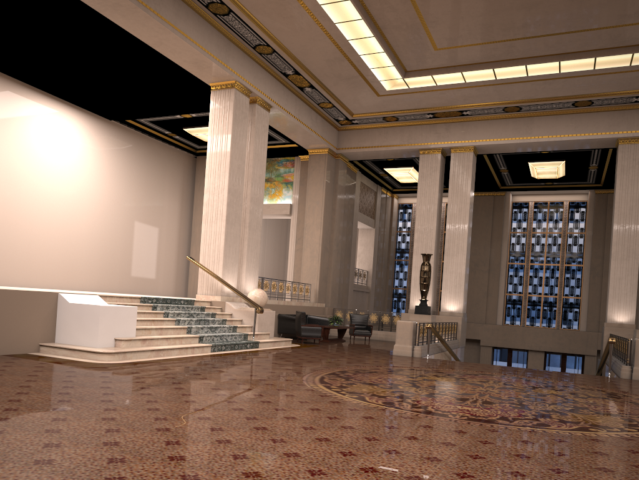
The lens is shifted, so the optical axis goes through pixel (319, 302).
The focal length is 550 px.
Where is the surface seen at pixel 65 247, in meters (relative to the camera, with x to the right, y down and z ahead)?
(-7.39, -1.62, 15.97)

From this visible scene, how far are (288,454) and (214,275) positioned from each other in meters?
9.30

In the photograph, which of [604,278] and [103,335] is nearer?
[103,335]

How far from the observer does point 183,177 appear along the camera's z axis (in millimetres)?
20618

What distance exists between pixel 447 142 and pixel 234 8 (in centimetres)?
836

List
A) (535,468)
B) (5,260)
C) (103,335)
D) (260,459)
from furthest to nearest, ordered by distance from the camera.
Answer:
(5,260), (103,335), (535,468), (260,459)

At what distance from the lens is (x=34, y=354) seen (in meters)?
8.40

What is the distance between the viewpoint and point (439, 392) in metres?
7.40

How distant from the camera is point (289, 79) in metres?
15.2

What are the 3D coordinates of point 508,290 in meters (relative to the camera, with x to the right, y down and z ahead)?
(8.18, -0.56, 23.83)

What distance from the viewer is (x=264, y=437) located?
14.1ft

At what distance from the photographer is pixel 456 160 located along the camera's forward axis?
57.7 feet

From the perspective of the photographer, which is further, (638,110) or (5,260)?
(638,110)

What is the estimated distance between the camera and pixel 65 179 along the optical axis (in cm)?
1582

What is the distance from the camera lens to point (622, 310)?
15572mm

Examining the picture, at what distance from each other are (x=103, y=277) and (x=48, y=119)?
484 cm

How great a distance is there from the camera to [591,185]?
860 inches

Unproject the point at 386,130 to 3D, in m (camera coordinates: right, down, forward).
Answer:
(2.25, -5.78, 18.41)

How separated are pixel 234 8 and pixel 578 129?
34.0 ft

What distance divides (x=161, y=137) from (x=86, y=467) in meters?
17.6

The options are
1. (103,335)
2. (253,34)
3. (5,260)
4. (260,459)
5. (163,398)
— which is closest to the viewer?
(260,459)

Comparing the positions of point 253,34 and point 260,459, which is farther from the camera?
point 253,34

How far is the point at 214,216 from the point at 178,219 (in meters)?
7.48
